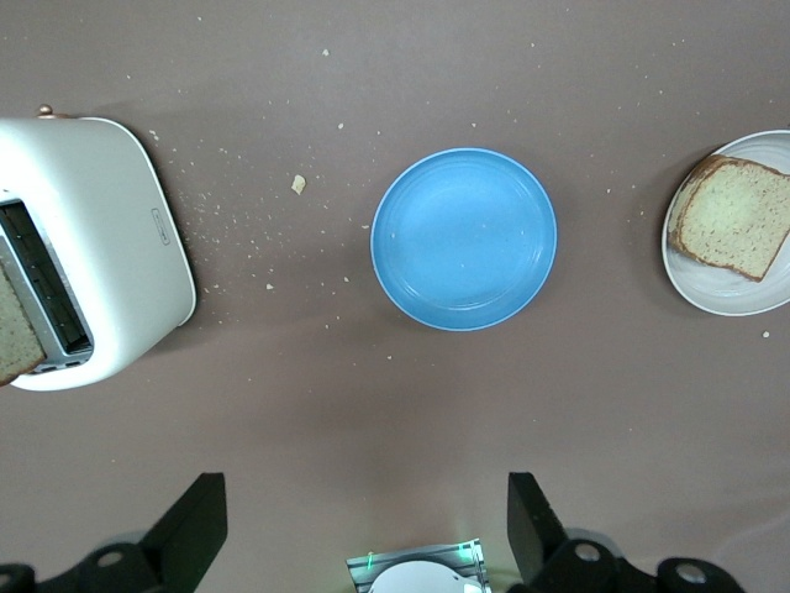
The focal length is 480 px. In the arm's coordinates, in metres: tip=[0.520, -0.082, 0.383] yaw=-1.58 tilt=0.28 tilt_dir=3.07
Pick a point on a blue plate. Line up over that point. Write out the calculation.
Blue plate: pixel (464, 225)
Going straight down, the gripper lands at: (394, 233)
Error right in the image: about 0.076 m
Error up in the image: about 0.007 m
Image right, in the arm's axes = (cos(yaw), sin(yaw)) = (cos(-1.58), sin(-1.58)) = (-0.009, -1.000)
Image up, in the arm's axes = (-sin(yaw), cos(yaw)) = (1.000, -0.009)
Move = error right * image right + error up * image up = 0.076 * (-0.009, -1.000) + 0.007 * (1.000, -0.009) = (0.006, -0.076) m
New position = tip + move = (0.520, -0.082) + (0.006, -0.076) = (0.526, -0.158) m
Length of the move = sqrt(0.006^2 + (-0.076)^2) = 0.076 m
Lined up to begin with (within 0.02 m)? 0.076 >= 0.02, so no
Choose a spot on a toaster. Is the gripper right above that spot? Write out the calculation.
Toaster: pixel (91, 250)
Going straight down, the gripper lands at: (394, 233)
Error right in the image: about -0.239 m
Error up in the image: about 0.025 m, after correcting for the viewing angle (in raw pixels, the point is below the landing spot)
Image right, in the arm's axes = (cos(yaw), sin(yaw)) = (cos(-1.58), sin(-1.58)) = (-0.009, -1.000)
Image up, in the arm's axes = (-sin(yaw), cos(yaw)) = (1.000, -0.009)
Move = error right * image right + error up * image up = -0.239 * (-0.009, -1.000) + 0.025 * (1.000, -0.009) = (0.027, 0.239) m
New position = tip + move = (0.520, -0.082) + (0.027, 0.239) = (0.547, 0.157) m
Length of the move = sqrt(0.027^2 + 0.239^2) = 0.241 m
Lined up (within 0.02 m)? 0.241 >= 0.02, so no
